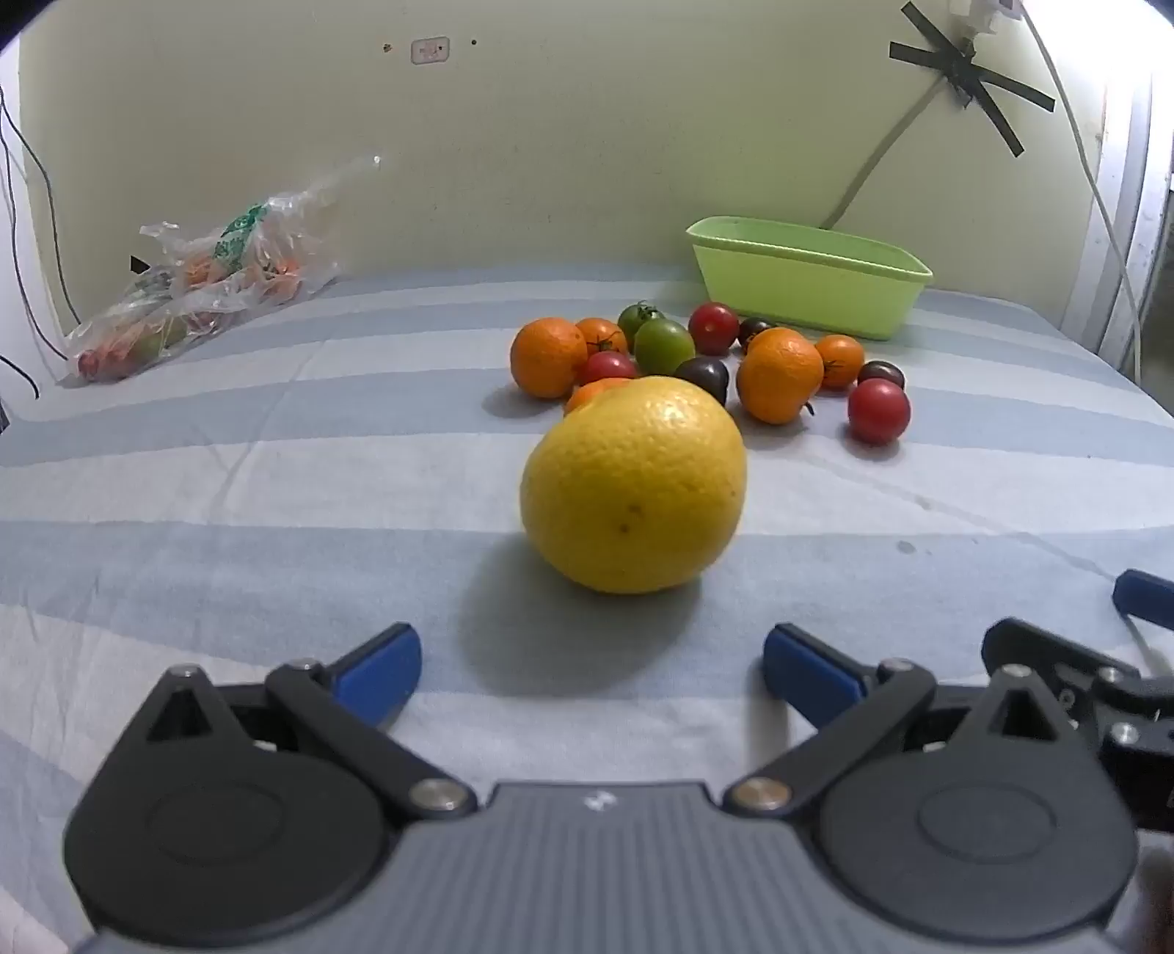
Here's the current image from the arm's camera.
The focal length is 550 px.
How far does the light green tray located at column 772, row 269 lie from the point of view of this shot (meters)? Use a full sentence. In camera coordinates, the light green tray located at column 772, row 269 has a depth of 0.318 meters.
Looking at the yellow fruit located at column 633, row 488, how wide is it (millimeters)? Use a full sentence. To fit around the yellow fruit located at column 633, row 488, the fingers should spread 64 millimeters.
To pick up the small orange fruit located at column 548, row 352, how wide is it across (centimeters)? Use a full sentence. The real-world width of the small orange fruit located at column 548, row 352 is close to 3.3 centimeters.
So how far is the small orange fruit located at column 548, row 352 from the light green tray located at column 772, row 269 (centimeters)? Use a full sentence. The light green tray located at column 772, row 269 lies at a distance from the small orange fruit located at column 548, row 352 of about 17.9 centimeters.
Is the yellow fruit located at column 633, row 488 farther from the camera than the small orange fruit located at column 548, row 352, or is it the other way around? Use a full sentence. Between the yellow fruit located at column 633, row 488 and the small orange fruit located at column 548, row 352, the more distant from the lens is the small orange fruit.
